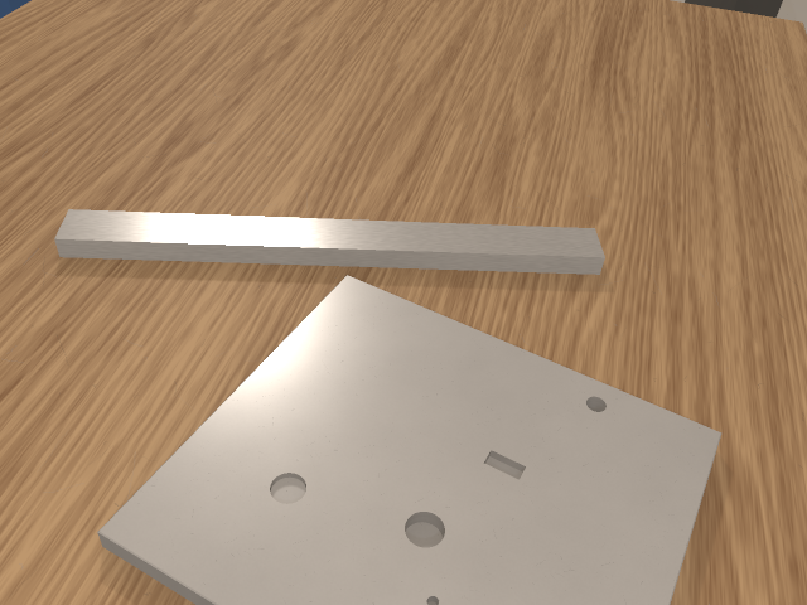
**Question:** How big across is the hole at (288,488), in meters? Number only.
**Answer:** 0.014

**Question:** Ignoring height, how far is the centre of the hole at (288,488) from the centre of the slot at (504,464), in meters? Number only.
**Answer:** 0.086

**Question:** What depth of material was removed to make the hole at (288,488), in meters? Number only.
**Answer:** 0.003

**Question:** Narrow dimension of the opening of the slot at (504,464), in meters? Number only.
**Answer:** 0.007

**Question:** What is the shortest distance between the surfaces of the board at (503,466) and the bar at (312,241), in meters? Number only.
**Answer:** 0.019

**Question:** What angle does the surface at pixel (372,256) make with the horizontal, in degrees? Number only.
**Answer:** 89

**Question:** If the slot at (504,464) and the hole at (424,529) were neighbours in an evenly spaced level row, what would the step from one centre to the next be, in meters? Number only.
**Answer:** 0.045

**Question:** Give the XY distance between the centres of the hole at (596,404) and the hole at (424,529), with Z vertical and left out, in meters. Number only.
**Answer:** 0.100

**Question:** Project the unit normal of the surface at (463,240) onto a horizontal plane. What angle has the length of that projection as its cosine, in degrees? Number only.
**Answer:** 90

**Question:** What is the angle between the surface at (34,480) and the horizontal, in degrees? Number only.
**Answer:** 0

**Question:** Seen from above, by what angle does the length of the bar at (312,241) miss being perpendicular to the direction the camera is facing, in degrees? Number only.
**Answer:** 2

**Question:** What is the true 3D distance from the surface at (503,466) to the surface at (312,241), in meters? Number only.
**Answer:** 0.161

